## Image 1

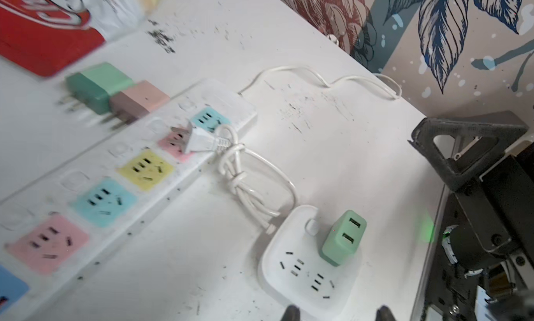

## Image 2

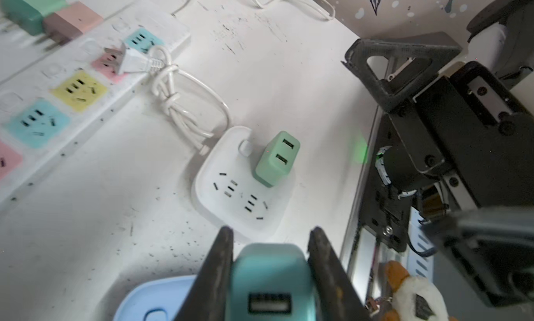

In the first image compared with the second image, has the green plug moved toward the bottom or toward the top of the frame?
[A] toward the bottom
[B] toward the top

A

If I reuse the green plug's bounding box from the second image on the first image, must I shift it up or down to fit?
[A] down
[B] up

A

